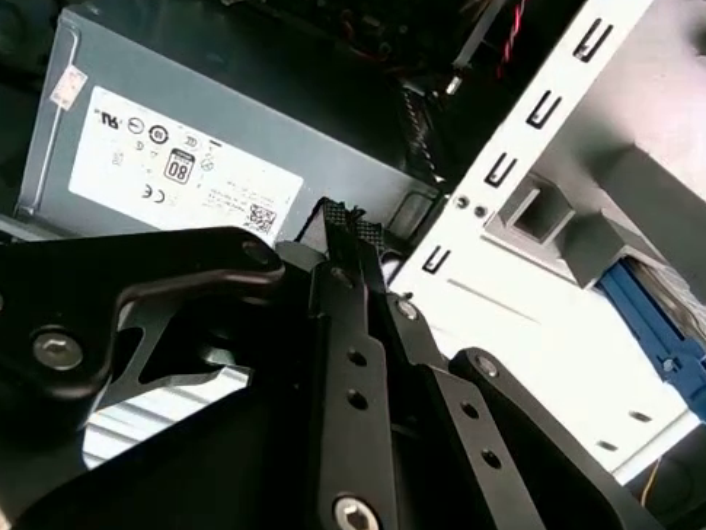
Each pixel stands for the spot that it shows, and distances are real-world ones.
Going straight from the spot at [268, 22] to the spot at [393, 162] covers 13.5 cm.
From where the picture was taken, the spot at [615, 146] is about 36.2 cm away.
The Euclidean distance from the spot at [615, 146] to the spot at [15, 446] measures 36.9 cm.
